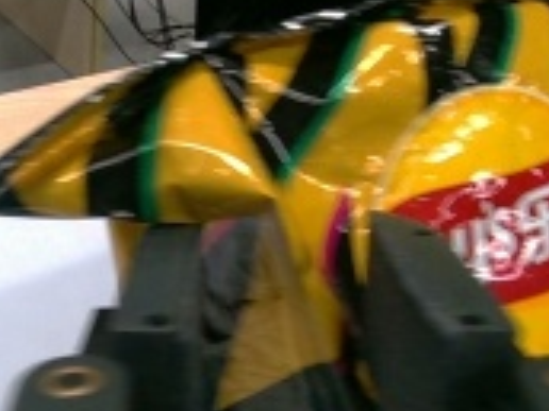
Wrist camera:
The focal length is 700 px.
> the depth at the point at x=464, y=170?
It's 12.1 centimeters away.
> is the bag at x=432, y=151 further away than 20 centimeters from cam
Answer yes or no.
no
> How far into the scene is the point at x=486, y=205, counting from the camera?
That's 12.2 centimeters.
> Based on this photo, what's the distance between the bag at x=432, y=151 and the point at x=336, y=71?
Around 2.1 centimeters.
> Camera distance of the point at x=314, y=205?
The point at x=314, y=205 sits about 10.7 centimeters away.
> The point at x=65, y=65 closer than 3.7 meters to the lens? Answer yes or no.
yes
